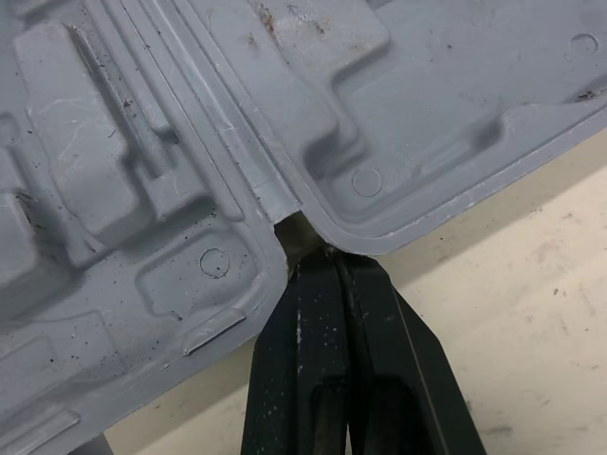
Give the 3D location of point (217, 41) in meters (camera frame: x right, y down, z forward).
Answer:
(-0.023, -0.050, 0.100)

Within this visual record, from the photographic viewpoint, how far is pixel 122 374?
0.088m

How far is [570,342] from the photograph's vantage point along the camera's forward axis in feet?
0.330

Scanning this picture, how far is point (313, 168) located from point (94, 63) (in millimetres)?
69

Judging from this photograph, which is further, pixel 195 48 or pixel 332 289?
pixel 195 48

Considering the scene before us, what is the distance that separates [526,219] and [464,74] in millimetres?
44

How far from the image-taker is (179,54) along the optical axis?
97 mm

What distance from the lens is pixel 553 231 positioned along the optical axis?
0.343 ft

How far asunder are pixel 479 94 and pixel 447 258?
46mm

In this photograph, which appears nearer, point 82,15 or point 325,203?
point 325,203

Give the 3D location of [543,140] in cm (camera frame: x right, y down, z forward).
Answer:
(5.7, -2.1, 8.7)

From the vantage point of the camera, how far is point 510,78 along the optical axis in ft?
0.333

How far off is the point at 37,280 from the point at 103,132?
1.69 inches

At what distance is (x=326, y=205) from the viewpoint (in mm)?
87

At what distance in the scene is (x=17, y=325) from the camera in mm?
100

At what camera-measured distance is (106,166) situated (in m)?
0.096

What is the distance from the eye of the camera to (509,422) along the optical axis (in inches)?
3.88

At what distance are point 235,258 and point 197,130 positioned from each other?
1.32 inches

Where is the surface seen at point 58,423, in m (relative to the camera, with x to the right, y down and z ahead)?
(-0.053, 0.043, 0.082)

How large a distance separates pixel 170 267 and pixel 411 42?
9.2 cm
